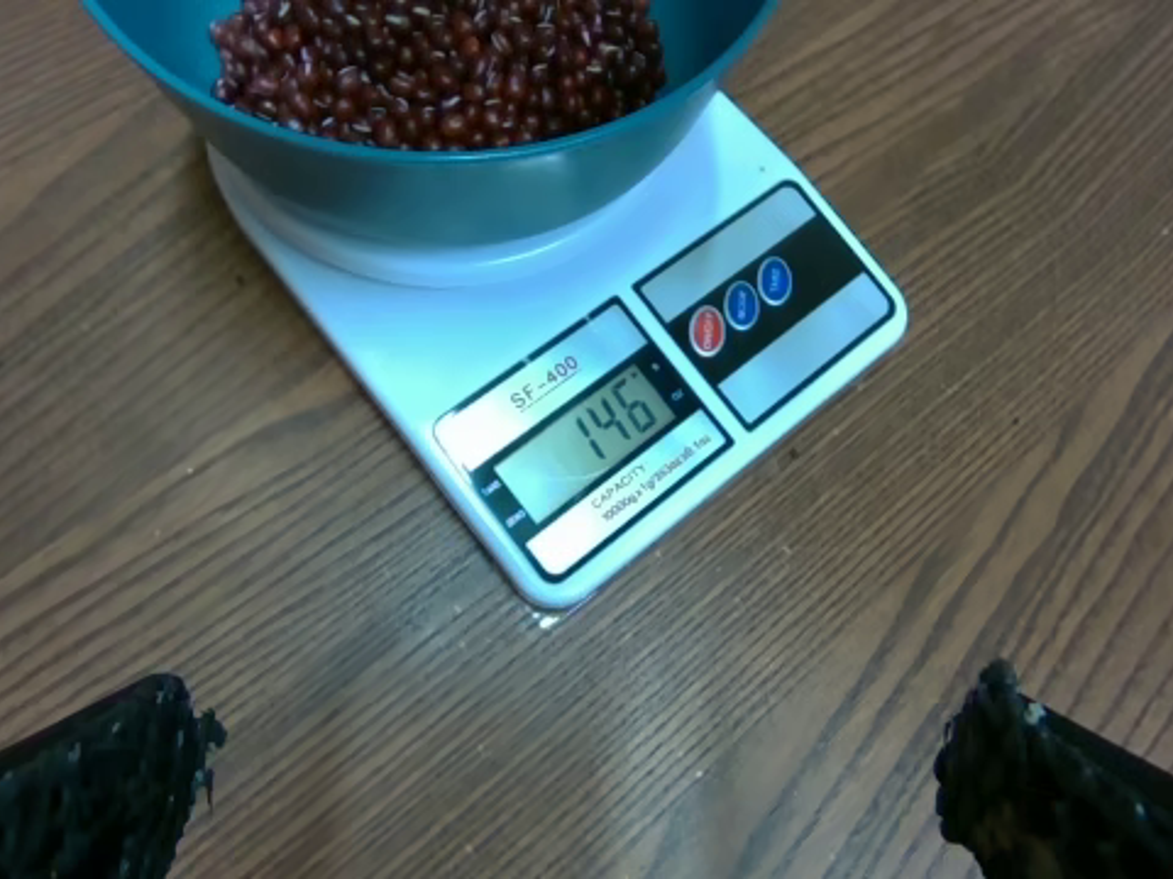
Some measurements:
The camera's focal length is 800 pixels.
[request] For grasp planning: is the width of the display at (621,413) more than 1.4 inches?
[reply] No.
[request] The round blue MODE button at (773,269) is the goal: which vertical direction on screen gets the display at (621,413) there?
[reply] Up.
[request] When the bowl at (409,198) is moved over to the round blue MODE button at (773,269), does it end up farther from the camera or closer to it?
[reply] Farther.
